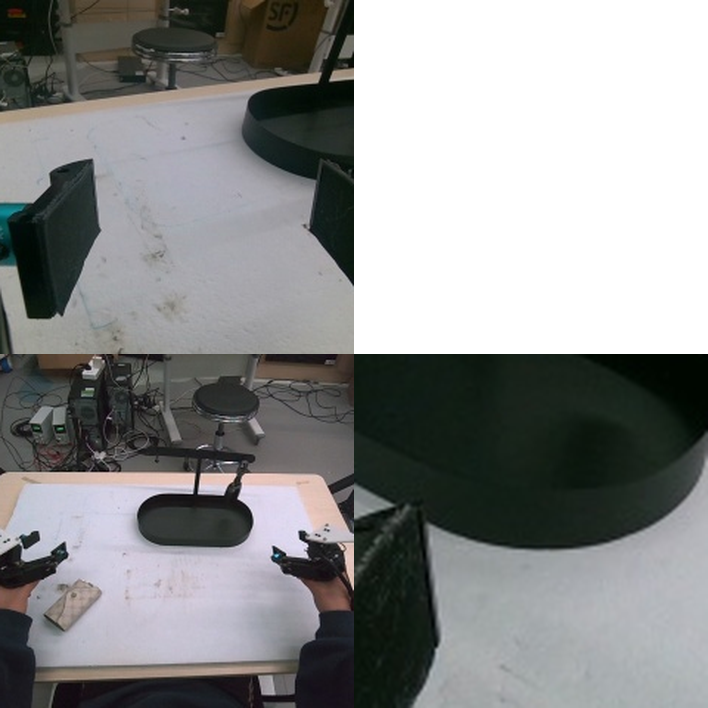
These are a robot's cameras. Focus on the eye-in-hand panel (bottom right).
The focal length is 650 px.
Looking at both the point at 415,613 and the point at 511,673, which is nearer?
the point at 415,613

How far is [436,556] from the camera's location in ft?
0.787

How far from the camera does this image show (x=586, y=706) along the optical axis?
0.199m

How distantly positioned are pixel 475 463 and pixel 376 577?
0.608 feet

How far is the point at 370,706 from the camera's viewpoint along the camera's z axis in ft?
0.289

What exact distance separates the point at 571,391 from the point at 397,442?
0.280 ft

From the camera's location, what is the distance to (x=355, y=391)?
304 millimetres

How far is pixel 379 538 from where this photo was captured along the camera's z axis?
0.097 m

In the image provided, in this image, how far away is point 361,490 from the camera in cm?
26.1

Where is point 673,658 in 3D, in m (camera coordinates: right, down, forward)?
(0.048, 0.043, 0.212)

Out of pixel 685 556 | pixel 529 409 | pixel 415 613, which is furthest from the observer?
pixel 529 409

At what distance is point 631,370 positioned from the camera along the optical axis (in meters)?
0.324

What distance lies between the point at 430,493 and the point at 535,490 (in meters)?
0.040

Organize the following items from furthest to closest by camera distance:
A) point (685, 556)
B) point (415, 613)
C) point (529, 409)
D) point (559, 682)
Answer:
1. point (529, 409)
2. point (685, 556)
3. point (559, 682)
4. point (415, 613)

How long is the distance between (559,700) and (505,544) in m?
0.066

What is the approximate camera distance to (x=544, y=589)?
23.1 centimetres

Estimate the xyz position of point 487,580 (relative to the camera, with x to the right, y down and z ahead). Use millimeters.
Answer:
(-15, 18, 233)

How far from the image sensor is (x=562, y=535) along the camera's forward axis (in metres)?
0.238

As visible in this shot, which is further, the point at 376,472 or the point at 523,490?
the point at 376,472

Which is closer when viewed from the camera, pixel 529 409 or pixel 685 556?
pixel 685 556

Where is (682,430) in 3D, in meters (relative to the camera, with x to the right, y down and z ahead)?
(0.069, -0.046, 0.295)

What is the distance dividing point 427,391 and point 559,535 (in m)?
0.109

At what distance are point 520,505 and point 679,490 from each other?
0.066m
